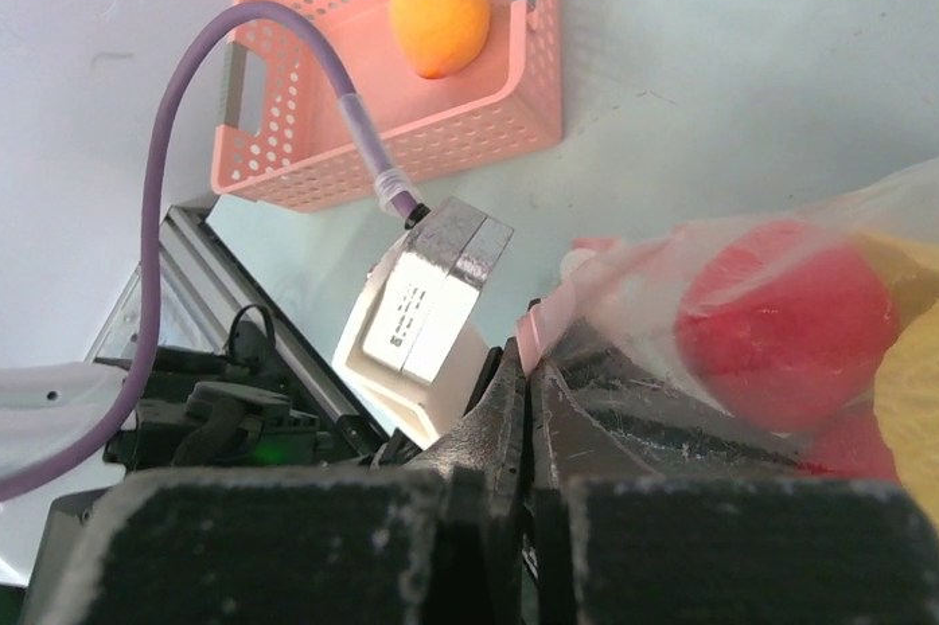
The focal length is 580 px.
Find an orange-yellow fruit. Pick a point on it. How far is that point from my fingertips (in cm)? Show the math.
Where the fingertips would meet: pixel (526, 373), depth ≈ 14.9 cm
Orange-yellow fruit: pixel (439, 7), depth ≈ 41.6 cm
Forward = object depth - fingertip depth = 41.6 - 14.9 = 26.7 cm
Right of the fingertips ≈ -6.5 cm
Down from the fingertips ≈ -23.2 cm
Distance = √(forward² + right² + down²) = √(26.7² + (-6.5)² + (-23.2)²) = 36.0 cm
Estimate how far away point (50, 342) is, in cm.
64.3
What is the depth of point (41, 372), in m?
0.323
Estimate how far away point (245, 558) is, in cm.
3.2
